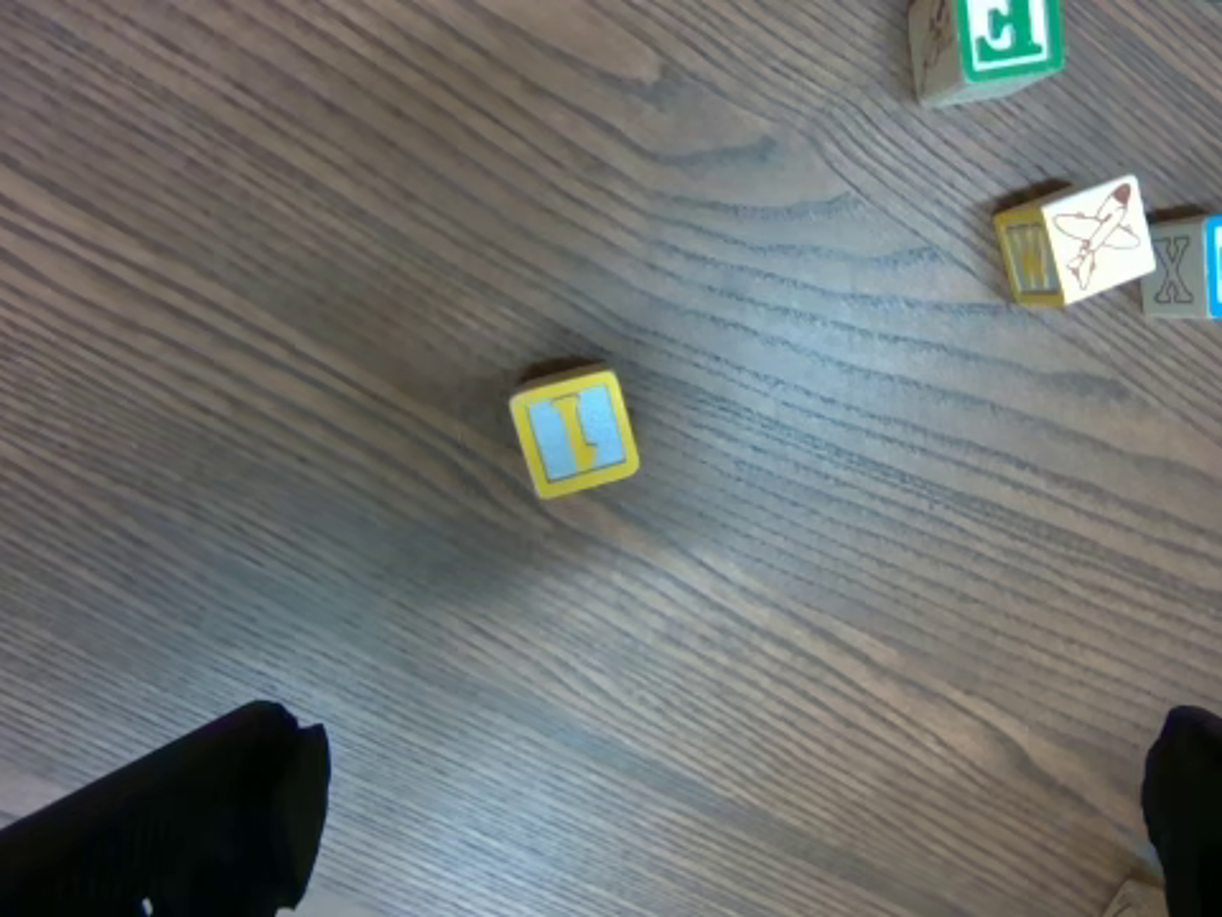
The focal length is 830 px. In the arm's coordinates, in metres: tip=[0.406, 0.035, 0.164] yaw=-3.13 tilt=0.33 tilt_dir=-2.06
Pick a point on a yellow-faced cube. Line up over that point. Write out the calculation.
Yellow-faced cube: pixel (568, 416)
Where the gripper would land: (616, 479)
Error right in the image ≈ -0.015 m
Error up in the image ≈ 0.024 m
Image right, in the arm's axes = (cos(yaw), sin(yaw)) = (cos(-3.13), sin(-3.13)) = (-1.000, -0.012)
Image up, in the arm's axes = (-sin(yaw), cos(yaw)) = (0.012, -1.000)
Move = error right * image right + error up * image up = -0.015 * (-1.000, -0.012) + 0.024 * (0.012, -1.000) = (0.015, -0.024) m
Target = tip + move = (0.406, 0.035) + (0.015, -0.024) = (0.421, 0.011) m
Distance to move = sqrt(0.015^2 + (-0.024)^2) = 0.028 m
Lined up before moving (within 0.02 m)? 0.028 >= 0.02, so no
